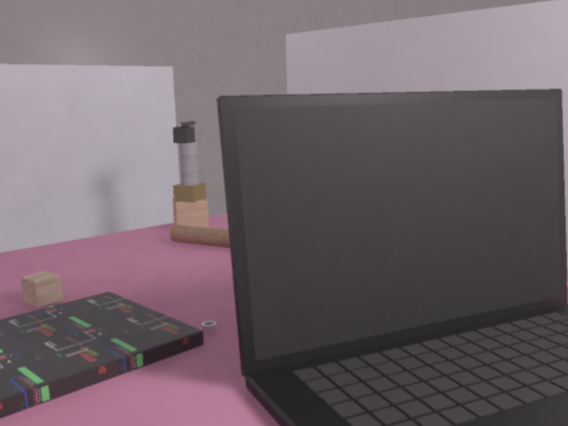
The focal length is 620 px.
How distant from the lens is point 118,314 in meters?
0.569

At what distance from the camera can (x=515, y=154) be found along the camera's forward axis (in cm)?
54.1

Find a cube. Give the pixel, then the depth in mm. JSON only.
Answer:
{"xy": [183, 135], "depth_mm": 948}

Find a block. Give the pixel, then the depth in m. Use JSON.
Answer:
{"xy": [41, 289], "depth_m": 0.632}

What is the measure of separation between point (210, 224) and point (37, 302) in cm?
42.9

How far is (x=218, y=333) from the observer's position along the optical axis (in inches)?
21.71

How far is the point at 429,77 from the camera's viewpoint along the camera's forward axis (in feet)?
3.115

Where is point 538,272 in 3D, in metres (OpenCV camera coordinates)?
(0.232, 0.054, 0.557)

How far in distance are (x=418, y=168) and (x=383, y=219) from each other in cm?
5.2

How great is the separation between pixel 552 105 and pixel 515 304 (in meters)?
0.183

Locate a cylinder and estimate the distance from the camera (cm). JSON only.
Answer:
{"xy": [189, 163], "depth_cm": 95.8}

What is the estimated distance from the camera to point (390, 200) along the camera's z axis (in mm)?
489

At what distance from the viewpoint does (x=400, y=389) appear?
412 millimetres

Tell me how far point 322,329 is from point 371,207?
102 mm

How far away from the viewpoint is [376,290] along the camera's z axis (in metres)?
0.486

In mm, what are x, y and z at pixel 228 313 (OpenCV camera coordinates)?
(-55, 99, 603)

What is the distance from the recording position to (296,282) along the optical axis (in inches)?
17.98
